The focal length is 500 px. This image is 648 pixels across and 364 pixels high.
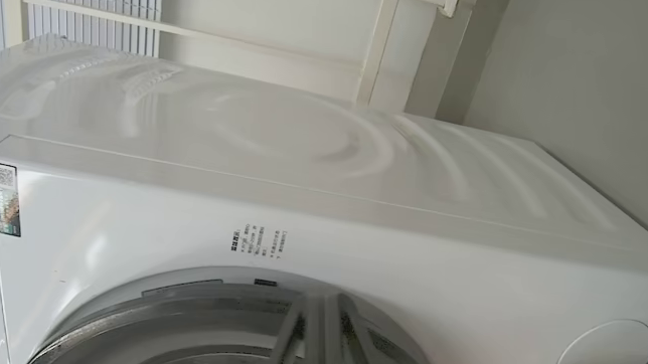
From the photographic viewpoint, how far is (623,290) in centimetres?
49.8

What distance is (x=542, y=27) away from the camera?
40.12 inches

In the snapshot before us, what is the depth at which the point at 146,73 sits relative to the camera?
0.733 m

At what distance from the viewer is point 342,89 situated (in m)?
1.483

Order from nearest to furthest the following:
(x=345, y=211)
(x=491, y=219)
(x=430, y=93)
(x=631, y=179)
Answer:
1. (x=345, y=211)
2. (x=491, y=219)
3. (x=631, y=179)
4. (x=430, y=93)

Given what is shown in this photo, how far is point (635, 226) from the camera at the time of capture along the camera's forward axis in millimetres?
611

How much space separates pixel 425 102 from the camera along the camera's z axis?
1.339 m

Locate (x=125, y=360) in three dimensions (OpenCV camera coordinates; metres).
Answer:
(-0.196, 0.173, 0.454)

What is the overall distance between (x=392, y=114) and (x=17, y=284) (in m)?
0.628

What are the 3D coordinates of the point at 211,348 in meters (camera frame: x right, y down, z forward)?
(-0.112, 0.162, 0.462)

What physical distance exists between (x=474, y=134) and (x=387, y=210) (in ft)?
1.496

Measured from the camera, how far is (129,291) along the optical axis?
1.430 feet

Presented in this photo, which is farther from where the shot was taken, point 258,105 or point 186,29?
point 186,29

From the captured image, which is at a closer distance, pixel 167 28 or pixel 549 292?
pixel 549 292

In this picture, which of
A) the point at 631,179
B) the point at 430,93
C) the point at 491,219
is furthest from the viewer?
the point at 430,93

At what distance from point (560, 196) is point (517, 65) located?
50.4cm

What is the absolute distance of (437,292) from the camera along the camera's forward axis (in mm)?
480

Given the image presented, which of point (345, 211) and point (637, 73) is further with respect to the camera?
point (637, 73)

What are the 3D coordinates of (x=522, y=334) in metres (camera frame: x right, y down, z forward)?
(0.210, 0.161, 0.510)

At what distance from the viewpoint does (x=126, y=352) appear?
1.456 ft

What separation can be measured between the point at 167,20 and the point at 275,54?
0.993 ft

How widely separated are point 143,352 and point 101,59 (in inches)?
18.69

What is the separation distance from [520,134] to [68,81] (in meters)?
0.785
